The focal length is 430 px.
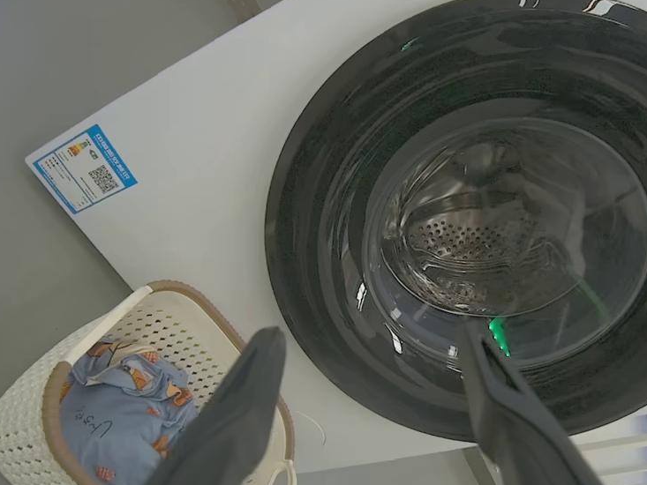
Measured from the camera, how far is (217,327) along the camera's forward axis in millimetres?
515

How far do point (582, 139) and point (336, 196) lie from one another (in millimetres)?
225

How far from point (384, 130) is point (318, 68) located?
0.244 feet

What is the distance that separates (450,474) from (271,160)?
1.43m

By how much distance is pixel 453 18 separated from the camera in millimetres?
309

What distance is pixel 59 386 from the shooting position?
35.0 centimetres

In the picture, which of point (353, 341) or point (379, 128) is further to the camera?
point (353, 341)

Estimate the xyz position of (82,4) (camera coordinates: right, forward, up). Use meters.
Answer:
(-0.343, 0.672, 0.341)

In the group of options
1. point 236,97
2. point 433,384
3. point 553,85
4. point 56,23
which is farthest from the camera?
point 56,23

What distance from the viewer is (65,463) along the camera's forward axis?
32.7 centimetres

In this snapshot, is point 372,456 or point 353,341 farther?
point 372,456

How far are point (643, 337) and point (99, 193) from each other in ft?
1.92

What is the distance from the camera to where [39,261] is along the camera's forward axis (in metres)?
0.50

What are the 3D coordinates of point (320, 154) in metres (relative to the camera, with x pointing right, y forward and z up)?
(-0.001, 0.384, 0.075)

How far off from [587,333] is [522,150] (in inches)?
8.52

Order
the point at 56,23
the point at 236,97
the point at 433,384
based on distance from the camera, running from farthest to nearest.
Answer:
1. the point at 56,23
2. the point at 433,384
3. the point at 236,97

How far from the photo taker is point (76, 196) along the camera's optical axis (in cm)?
49.9

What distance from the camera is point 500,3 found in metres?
0.30

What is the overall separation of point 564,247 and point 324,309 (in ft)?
0.88

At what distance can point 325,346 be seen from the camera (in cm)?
48.5

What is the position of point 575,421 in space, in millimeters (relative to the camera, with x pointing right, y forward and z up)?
(282, 446, -202)

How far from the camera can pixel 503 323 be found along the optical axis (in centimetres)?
49.5

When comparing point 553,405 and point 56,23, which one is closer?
point 553,405
